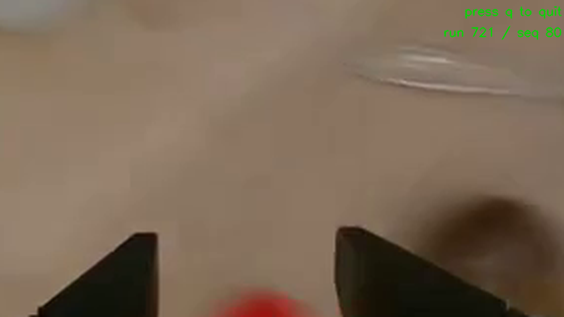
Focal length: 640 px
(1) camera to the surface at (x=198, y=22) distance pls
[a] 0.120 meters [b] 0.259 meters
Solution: [b] 0.259 meters
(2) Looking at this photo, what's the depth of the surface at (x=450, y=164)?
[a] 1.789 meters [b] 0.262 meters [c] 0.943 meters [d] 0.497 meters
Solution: [b] 0.262 meters
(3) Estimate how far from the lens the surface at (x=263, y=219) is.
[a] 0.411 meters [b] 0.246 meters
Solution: [b] 0.246 meters
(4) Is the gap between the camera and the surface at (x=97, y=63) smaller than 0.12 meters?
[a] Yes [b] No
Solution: [b] No
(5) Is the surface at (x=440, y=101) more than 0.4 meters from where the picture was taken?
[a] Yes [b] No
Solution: [b] No
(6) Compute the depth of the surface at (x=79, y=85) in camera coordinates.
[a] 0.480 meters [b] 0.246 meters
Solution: [b] 0.246 meters
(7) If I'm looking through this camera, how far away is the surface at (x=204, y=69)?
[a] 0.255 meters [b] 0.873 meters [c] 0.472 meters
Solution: [a] 0.255 meters
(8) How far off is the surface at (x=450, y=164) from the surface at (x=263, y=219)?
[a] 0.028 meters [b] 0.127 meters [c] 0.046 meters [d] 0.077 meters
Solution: [d] 0.077 meters
